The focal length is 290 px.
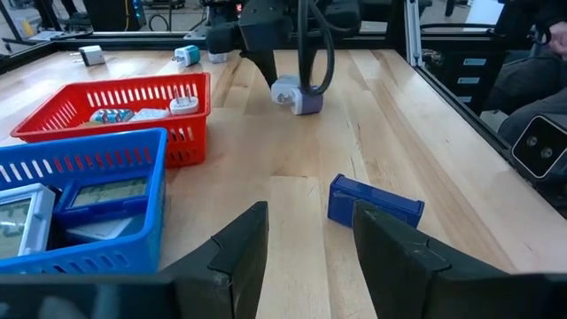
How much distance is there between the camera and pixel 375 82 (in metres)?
0.454

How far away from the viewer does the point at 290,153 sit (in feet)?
0.970

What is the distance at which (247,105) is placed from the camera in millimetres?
391

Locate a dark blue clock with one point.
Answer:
(375, 201)

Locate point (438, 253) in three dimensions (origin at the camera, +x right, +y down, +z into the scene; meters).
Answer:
(0.035, 0.021, 0.066)

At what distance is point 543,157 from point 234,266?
0.288 metres

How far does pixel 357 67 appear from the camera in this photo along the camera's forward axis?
51.5 cm

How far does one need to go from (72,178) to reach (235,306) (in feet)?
0.734

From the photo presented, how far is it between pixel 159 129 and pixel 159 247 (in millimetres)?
88

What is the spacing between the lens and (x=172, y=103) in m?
0.312

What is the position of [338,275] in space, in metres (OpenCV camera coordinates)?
(0.034, 0.073, 0.184)

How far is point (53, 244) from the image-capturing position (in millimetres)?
178

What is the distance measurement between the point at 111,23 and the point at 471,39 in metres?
4.971

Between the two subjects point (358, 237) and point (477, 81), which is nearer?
point (358, 237)

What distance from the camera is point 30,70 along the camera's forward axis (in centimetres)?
52.2

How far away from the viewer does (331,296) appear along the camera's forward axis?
173mm

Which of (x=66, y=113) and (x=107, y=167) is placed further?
(x=66, y=113)

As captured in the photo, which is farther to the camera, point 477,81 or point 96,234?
point 477,81
